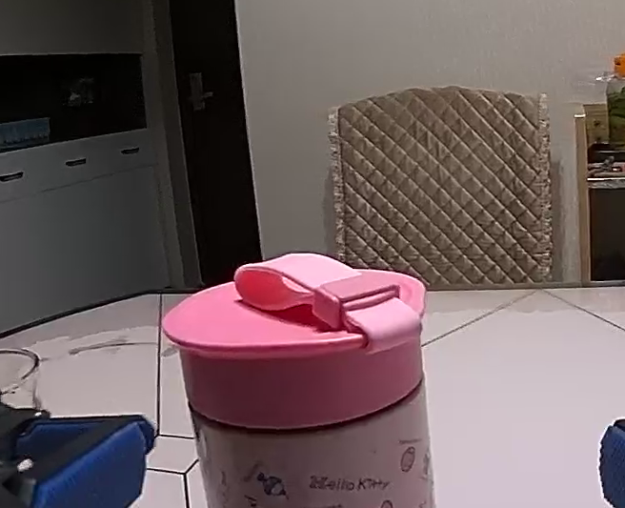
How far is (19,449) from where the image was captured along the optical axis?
9.25 inches

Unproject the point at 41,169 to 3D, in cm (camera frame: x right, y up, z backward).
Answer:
(-102.5, 31.7, -253.1)

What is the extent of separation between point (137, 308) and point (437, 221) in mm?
697

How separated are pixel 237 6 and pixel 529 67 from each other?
659 millimetres

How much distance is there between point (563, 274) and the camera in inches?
54.28

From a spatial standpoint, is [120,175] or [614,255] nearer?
[614,255]

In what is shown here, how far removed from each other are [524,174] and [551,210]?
0.112 meters

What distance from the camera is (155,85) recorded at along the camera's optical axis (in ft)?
10.539

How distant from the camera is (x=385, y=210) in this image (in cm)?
133.2

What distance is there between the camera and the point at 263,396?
0.202 meters

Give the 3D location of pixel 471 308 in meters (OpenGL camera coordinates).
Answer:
(0.145, -0.050, -0.638)

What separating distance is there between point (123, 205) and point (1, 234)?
73.5 cm

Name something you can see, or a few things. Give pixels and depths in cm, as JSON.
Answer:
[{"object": "padded chair", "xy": [445, 189], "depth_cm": 129.5}, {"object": "bottle", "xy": [326, 475], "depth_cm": 20.6}]

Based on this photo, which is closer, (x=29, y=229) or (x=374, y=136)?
(x=374, y=136)

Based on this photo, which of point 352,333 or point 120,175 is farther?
point 120,175

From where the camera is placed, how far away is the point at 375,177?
4.377 ft

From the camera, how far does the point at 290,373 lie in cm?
19.9

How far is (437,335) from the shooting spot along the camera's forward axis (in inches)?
22.76
